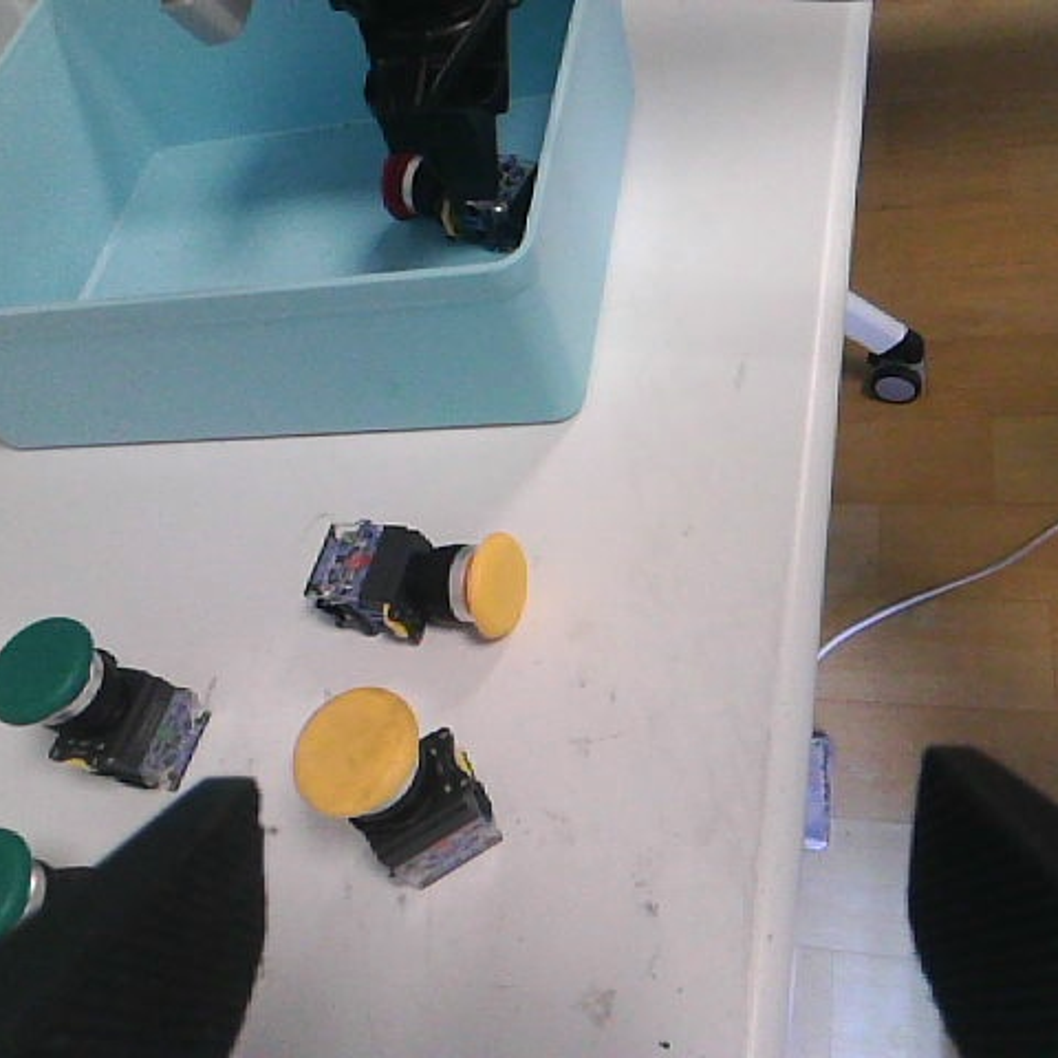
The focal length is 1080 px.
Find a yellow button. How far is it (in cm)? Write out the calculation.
Position in the image: (360, 748)
Endpoints: (355, 691), (355, 814)
Size in the image = 814 - 691 = 123 px
Actual size: about 3.8 cm
Distance from the camera = focal length * actual size / size in the image = 1080 * 3.8 / 123 = 33.4 cm
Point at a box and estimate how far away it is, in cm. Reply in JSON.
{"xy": [159, 252], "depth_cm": 56.2}
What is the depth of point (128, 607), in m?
0.450
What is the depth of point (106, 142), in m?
0.582
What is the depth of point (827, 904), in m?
1.042
